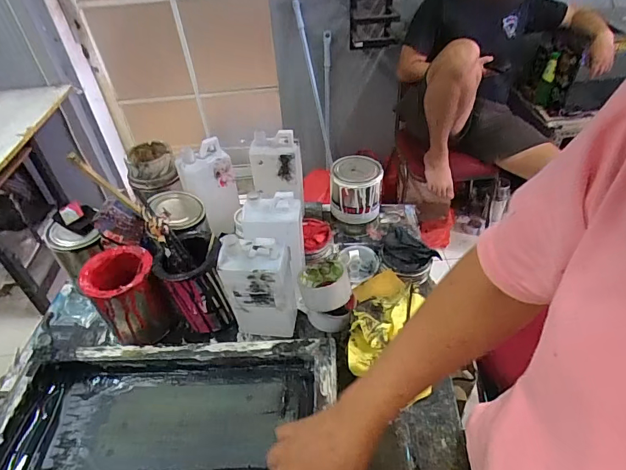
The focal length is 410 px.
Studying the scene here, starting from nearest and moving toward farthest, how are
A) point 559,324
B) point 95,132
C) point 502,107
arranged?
1. point 559,324
2. point 502,107
3. point 95,132

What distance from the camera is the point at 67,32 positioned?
6.857 ft

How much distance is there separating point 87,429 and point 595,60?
209.2cm

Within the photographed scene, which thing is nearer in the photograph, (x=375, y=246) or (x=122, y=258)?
(x=122, y=258)

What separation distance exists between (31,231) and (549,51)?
257.0 centimetres

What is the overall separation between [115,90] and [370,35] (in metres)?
1.446

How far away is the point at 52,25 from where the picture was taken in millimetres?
2002

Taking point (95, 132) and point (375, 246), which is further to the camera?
point (95, 132)

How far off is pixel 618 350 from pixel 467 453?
0.441 metres

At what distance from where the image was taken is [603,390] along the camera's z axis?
0.795ft

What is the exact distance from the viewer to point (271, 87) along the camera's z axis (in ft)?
7.399

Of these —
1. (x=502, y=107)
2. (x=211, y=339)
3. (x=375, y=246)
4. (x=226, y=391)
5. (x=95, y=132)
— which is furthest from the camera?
(x=95, y=132)

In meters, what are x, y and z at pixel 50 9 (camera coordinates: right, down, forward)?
(-1.289, -1.108, 2.026)

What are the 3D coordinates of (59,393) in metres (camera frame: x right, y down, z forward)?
(-0.415, 0.259, 0.673)

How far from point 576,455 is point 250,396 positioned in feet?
1.532

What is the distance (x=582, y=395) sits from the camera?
0.255 m

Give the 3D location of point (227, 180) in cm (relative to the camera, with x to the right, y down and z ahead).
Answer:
(-17.0, -10.9, 81.9)

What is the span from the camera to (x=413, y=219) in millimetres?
967

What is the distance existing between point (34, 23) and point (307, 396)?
2192mm

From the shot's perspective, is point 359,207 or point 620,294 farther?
point 359,207

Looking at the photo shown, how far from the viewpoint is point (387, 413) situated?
16.34 inches

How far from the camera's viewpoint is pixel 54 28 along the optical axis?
1986mm

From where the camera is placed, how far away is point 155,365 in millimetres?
678
